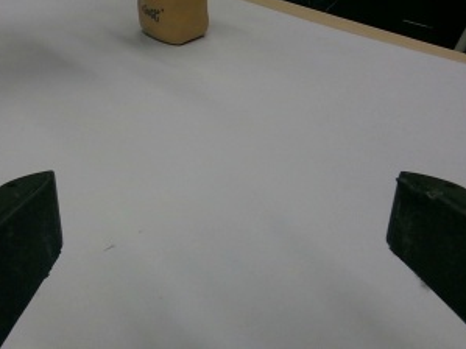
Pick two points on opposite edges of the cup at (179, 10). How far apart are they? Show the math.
True size ~ 7.9 cm
Endpoints: (137, 10), (206, 10)
Apparent size = 206 - 137 = 69 px
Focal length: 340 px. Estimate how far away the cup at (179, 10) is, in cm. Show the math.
Depth = focal length * true size / apparent size = 340 * 7.9 / 69 = 38.9 cm
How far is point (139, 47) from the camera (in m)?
0.38
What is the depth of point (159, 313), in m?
0.16
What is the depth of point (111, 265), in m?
0.18
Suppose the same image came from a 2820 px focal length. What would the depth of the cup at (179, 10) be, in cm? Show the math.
Depth = focal length * true size / apparent size = 2820 * 7.9 / 69 = 322.9 cm
